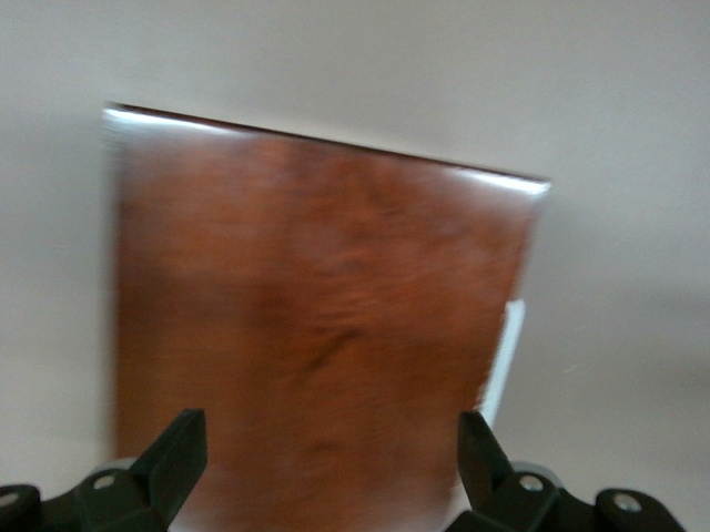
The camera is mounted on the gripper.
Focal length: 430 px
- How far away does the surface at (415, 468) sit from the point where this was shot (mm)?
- Approx. 313 millimetres.
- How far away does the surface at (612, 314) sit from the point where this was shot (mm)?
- Approx. 521 millimetres.
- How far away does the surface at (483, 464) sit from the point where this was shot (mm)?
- Approx. 119 millimetres.
